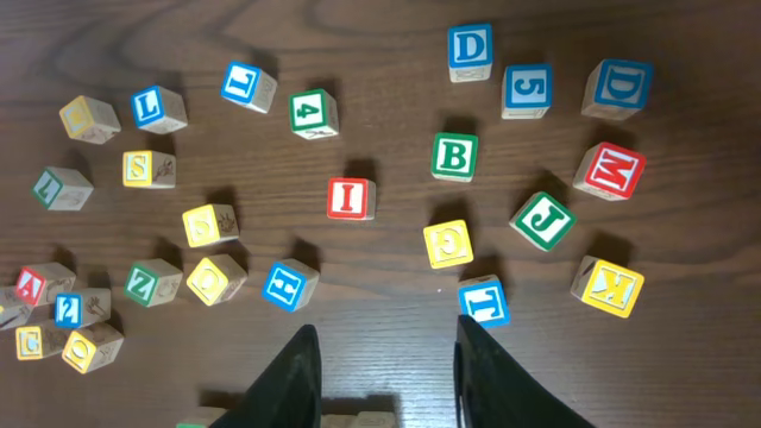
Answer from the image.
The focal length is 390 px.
Measured sideways from the fingers, the position of the green-edged cube at (542, 221) is 11.1 cm to the right.
From the fingertips, the distance to the yellow-faced cube at (447, 239) comes to 18.6 cm.
